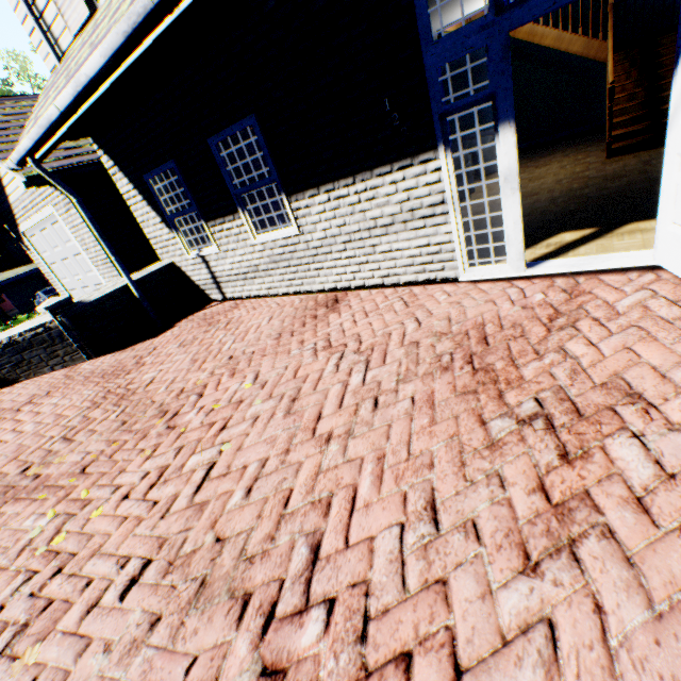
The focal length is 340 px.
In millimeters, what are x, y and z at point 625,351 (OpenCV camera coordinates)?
(2098, 82, 2510)

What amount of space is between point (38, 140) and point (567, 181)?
28.3 feet

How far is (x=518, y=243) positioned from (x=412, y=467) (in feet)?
9.29

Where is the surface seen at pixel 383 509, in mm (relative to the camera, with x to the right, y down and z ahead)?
(254, 995, 2010)

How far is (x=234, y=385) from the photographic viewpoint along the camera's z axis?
3.83 m

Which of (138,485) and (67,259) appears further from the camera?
(67,259)

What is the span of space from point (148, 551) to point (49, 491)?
1625mm

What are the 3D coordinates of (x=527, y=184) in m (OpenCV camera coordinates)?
(3.89, -3.25, 7.09)

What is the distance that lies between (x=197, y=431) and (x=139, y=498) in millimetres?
720

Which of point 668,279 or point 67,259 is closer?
point 668,279

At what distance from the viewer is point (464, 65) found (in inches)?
427

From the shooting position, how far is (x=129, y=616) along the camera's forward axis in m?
1.90

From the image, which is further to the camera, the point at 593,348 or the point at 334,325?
the point at 334,325

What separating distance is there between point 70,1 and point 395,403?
6979 millimetres

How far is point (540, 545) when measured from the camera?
5.28 feet

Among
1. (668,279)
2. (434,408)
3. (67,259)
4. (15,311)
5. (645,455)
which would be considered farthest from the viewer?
(15,311)

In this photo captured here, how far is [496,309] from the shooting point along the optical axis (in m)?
3.58

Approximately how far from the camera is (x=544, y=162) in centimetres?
837

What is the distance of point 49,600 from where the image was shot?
211 cm

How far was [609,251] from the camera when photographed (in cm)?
365

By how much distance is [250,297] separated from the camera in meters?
6.98

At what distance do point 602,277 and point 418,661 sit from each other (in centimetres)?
373

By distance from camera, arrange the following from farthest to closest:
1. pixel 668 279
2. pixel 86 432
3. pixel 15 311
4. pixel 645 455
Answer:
pixel 15 311, pixel 86 432, pixel 668 279, pixel 645 455
